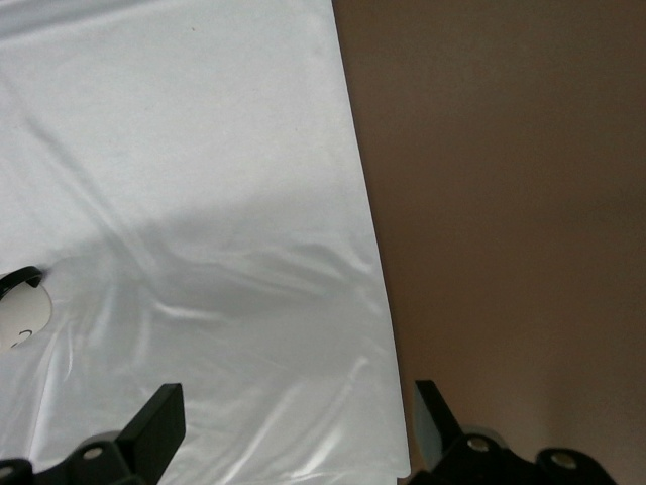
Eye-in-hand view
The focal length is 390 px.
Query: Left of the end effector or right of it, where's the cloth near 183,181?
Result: left
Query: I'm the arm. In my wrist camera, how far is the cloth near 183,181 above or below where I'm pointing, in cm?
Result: up: 9.9
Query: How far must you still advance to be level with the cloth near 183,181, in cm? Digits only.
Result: 30.8
